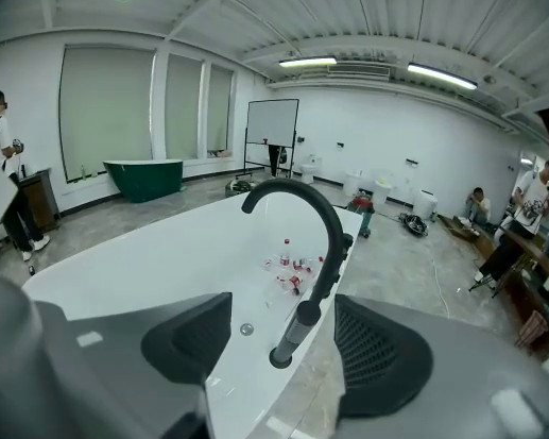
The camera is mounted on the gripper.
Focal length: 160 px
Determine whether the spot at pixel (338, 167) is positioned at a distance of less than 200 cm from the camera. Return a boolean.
false
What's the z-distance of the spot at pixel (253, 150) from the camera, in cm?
About 439.4 cm.
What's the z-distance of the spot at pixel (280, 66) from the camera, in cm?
About 315.5 cm.
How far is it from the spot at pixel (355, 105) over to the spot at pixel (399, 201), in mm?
About 2618 mm apart.
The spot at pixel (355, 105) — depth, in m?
Approximately 3.163 m.
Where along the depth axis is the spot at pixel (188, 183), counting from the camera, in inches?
I'd estimate 125.3 in.
